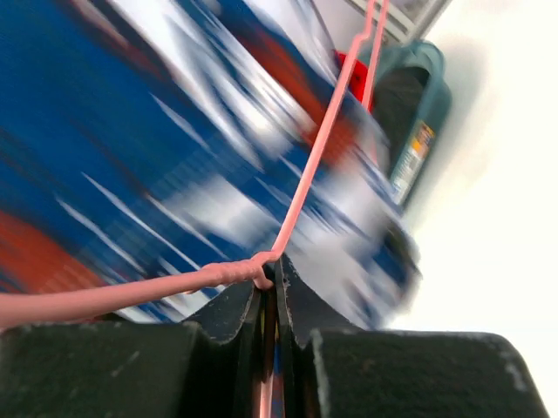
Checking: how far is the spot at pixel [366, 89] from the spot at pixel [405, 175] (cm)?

14.5

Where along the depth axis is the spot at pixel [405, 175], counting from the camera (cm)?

50.8

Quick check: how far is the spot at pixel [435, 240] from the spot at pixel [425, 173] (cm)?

11.4

